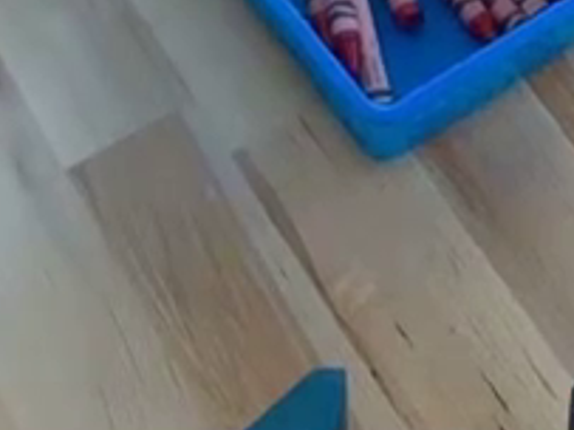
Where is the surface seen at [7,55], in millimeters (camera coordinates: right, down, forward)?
(-86, -49, 301)

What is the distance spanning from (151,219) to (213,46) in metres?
0.06

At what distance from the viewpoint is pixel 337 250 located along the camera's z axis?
267 millimetres

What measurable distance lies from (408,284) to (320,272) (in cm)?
2.5

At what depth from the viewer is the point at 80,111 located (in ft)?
0.96

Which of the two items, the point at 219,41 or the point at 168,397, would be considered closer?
the point at 168,397

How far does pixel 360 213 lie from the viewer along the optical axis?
0.27 metres

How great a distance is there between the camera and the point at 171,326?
0.860 ft

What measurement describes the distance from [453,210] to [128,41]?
116 mm

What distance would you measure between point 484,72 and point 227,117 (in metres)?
0.09

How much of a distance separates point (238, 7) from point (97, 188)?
7.5 cm

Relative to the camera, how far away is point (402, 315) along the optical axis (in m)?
0.26

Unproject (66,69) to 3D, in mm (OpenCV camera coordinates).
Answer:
(-67, -45, 298)

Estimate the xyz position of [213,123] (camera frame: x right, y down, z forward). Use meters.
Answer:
(-0.021, -0.028, 0.287)

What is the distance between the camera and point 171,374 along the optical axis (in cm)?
25.7

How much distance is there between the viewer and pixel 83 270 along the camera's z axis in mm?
271

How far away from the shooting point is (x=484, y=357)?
9.89 inches

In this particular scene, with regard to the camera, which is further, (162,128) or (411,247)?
(162,128)

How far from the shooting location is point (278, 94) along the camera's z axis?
28.9cm

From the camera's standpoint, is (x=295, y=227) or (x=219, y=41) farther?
(x=219, y=41)

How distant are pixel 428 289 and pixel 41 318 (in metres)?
0.11
